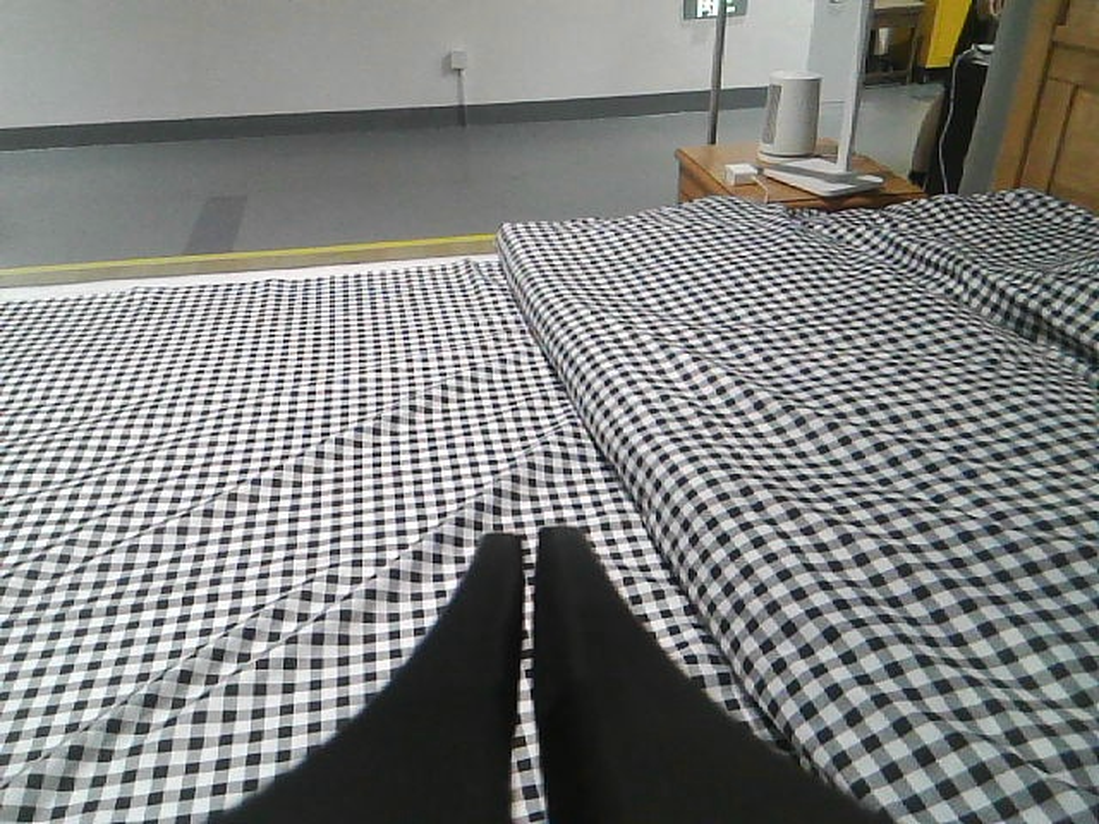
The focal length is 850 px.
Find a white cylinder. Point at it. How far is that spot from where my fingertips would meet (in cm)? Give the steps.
Where the fingertips would meet: at (535, 586), depth ≈ 12.0 cm
White cylinder: at (792, 115), depth ≈ 194.4 cm
Ahead = object depth - fingertip depth = 194.4 - 12.0 = 182.4 cm
Right of the fingertips ≈ 58.6 cm
Down from the fingertips ≈ -61.6 cm
Distance = √(ahead² + right² + down²) = √(182.4² + 58.6² + (-61.6)²) = 201.2 cm
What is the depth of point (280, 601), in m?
0.74
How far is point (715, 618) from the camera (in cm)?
66.7
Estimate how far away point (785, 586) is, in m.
0.63
